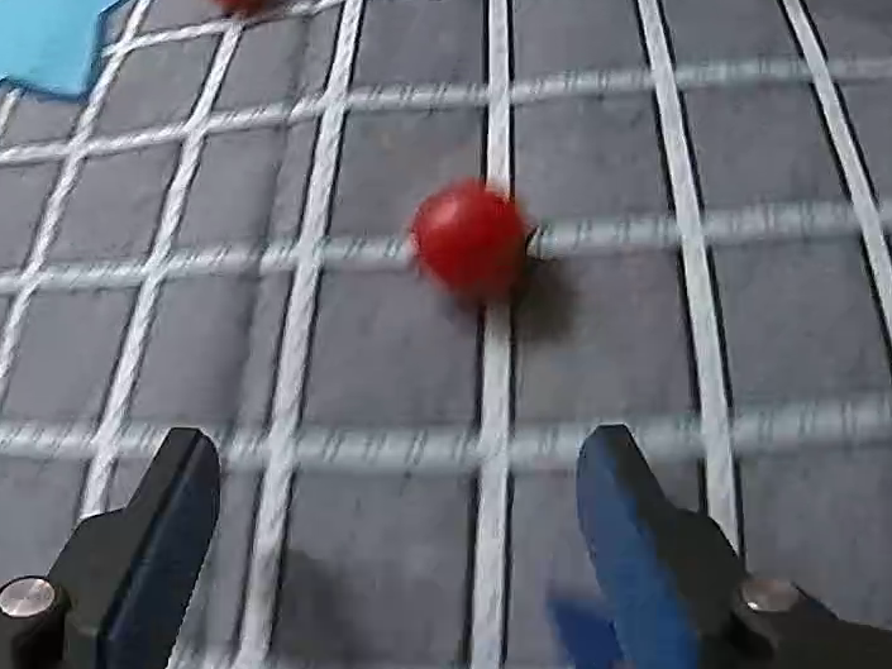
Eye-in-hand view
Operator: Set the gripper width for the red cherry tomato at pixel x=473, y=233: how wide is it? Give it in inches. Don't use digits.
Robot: one inch
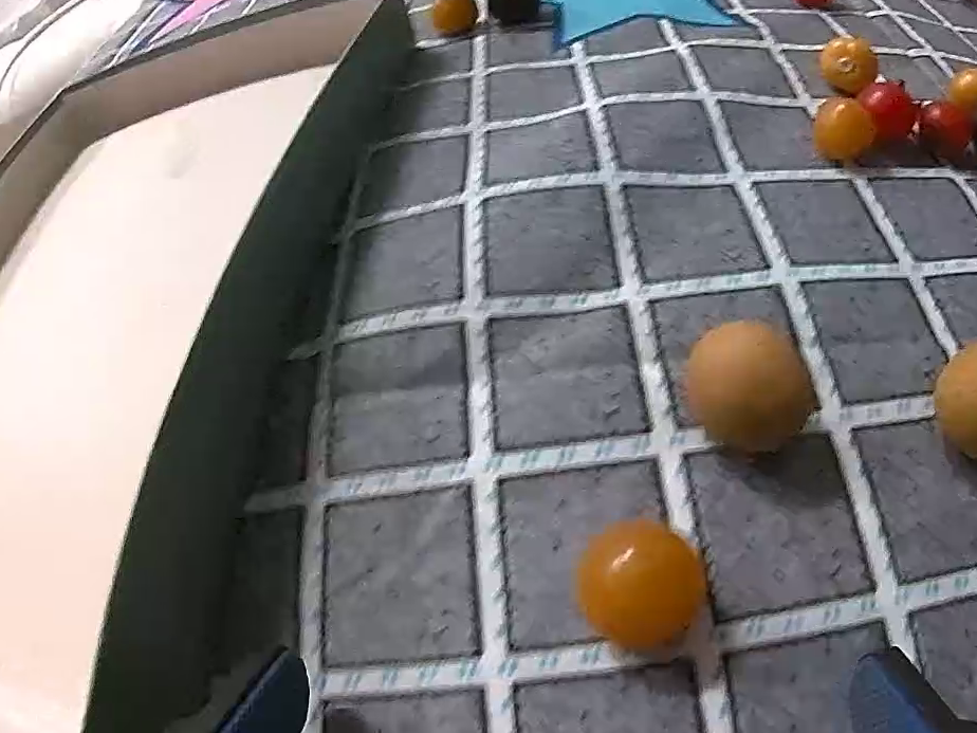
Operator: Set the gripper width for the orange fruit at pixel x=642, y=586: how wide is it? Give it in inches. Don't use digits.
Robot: one inch
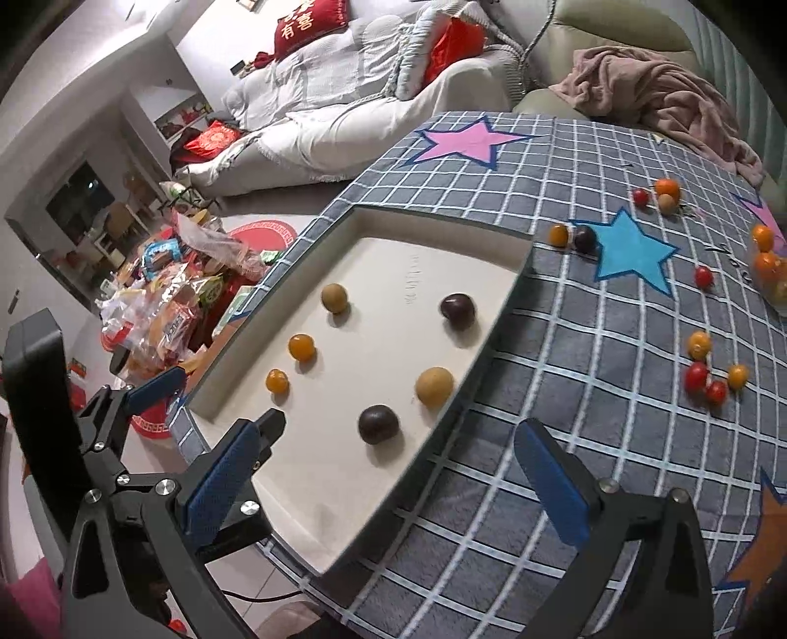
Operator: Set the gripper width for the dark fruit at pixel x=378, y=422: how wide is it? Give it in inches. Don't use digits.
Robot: one inch
